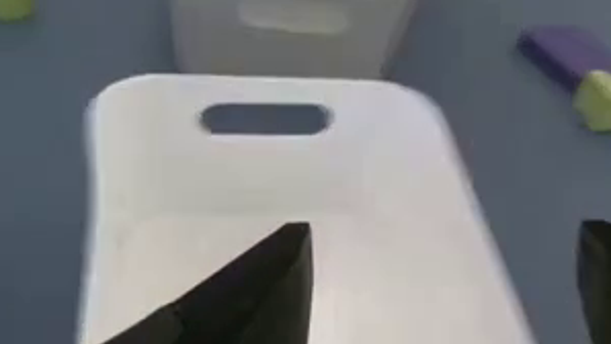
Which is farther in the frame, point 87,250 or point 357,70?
point 357,70

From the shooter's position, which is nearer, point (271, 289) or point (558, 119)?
point (271, 289)

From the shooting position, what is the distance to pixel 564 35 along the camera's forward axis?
0.462m

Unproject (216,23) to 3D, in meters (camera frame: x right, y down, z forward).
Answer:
(-0.046, -0.079, 0.353)

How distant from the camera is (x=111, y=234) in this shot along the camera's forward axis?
0.277 metres

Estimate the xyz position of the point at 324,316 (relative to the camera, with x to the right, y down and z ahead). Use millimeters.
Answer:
(9, 63, 293)

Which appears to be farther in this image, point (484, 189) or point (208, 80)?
point (484, 189)

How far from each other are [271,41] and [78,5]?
13.8cm

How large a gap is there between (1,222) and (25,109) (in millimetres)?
73

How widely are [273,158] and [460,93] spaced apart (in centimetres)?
15.7

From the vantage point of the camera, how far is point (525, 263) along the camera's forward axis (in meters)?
0.332

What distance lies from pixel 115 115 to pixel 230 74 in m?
0.129

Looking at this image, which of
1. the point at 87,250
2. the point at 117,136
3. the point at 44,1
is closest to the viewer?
the point at 117,136

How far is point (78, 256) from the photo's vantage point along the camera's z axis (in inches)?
11.85

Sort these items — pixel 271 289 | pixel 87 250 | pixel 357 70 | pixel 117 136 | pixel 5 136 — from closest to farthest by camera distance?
pixel 271 289 → pixel 117 136 → pixel 87 250 → pixel 5 136 → pixel 357 70

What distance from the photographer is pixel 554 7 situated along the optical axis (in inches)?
20.19

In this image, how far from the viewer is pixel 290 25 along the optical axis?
35.5 cm

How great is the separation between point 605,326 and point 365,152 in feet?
0.699

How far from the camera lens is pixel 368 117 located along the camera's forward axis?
291 millimetres

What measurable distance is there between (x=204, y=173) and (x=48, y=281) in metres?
0.078

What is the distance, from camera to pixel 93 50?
394 millimetres

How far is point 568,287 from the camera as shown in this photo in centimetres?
32.4

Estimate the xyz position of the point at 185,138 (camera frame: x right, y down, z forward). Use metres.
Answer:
(-0.050, -0.015, 0.288)
